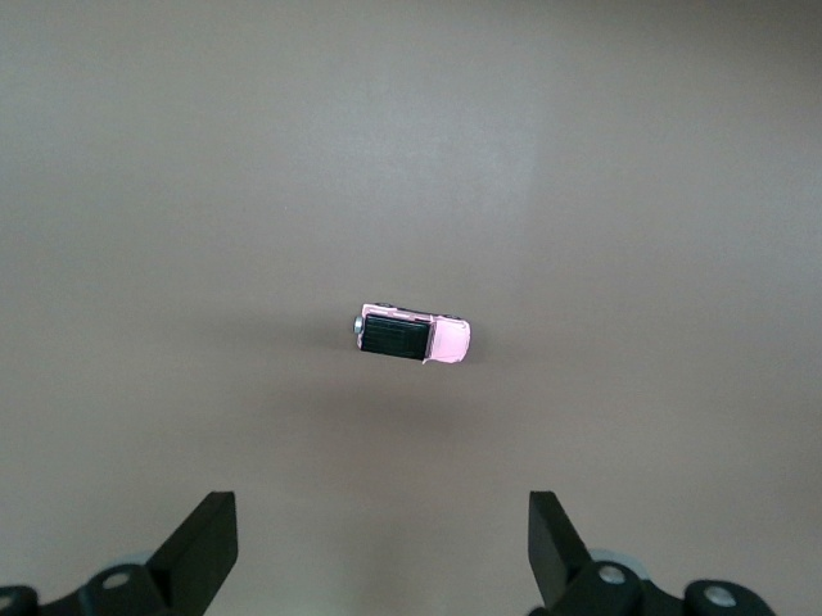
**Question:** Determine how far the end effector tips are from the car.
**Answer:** I'd put it at 375 mm.

